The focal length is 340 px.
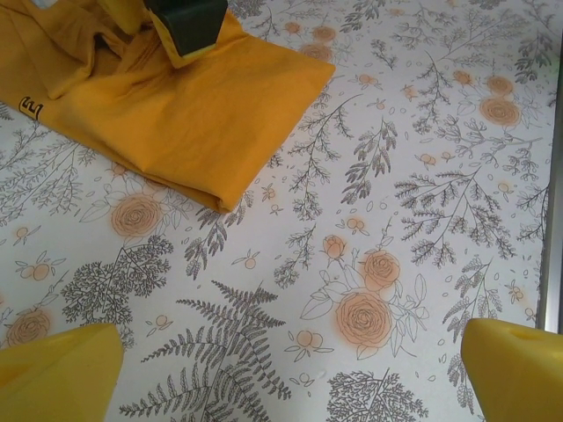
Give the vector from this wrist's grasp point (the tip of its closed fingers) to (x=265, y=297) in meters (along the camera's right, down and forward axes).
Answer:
(-0.016, 0.027, 0.152)

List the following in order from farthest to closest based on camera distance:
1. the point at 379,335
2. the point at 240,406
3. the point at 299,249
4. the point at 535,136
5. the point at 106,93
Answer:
the point at 535,136
the point at 106,93
the point at 299,249
the point at 379,335
the point at 240,406

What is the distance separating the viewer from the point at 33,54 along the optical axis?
1.172ft

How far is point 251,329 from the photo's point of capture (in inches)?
9.24

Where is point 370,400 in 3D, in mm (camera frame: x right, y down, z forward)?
(54, 119, 214)

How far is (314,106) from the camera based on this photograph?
342mm

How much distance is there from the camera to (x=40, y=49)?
0.360 meters

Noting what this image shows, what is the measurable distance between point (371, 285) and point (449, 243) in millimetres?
74

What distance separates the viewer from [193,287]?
0.816 ft

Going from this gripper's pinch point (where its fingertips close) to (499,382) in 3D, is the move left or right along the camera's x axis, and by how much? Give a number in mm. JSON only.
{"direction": "right", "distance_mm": 48}

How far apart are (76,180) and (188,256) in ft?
0.418

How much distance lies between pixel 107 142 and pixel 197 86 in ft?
0.306

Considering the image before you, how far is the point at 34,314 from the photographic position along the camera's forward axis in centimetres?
23.7

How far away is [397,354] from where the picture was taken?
0.227m

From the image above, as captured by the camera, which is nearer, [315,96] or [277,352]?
[277,352]

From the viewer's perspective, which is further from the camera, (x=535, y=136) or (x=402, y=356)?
(x=535, y=136)

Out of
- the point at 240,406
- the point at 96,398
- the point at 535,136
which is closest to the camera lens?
the point at 96,398

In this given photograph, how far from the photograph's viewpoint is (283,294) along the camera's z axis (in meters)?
0.247

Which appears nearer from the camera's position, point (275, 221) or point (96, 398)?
point (96, 398)

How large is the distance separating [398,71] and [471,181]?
150 mm

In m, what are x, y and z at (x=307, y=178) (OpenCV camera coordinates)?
(0.020, -0.028, 0.298)

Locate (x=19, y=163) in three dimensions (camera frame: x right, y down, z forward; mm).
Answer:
(-236, -43, 303)

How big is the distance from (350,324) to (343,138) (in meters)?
0.170

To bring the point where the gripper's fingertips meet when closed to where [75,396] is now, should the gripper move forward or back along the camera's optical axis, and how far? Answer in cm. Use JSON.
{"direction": "back", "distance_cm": 1.8}

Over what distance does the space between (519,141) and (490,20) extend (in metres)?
0.199

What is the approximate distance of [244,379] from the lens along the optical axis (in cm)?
21.9

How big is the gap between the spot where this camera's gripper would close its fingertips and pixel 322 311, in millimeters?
154
